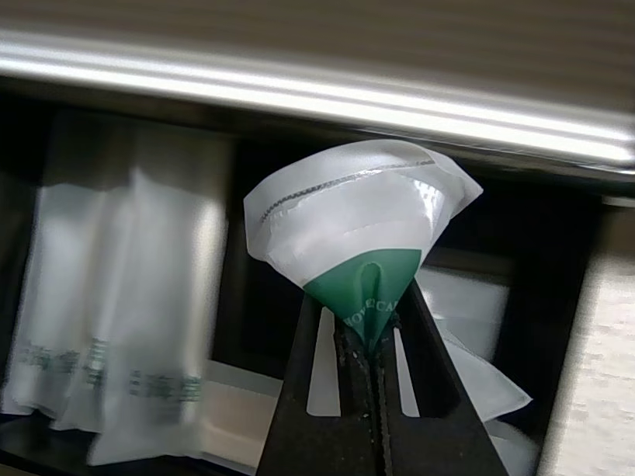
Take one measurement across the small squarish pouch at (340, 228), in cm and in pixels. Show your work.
Physical span ≈ 4.2 cm
Edges: (300, 287), (401, 140)
Span in pixels = √((401 − 300)² + (287 − 140)²) = 178 px
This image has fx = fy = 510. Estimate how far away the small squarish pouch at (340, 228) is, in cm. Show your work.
Depth = focal length × physical span / span in pixels = 510 × 4.2 / 178 = 12.0 cm
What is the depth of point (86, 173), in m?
0.191
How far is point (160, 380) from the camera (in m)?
0.178
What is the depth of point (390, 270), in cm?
11.0
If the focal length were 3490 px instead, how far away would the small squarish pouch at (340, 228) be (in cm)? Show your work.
Depth = focal length × physical span / span in pixels = 3490 × 4.2 / 178 = 82.3 cm
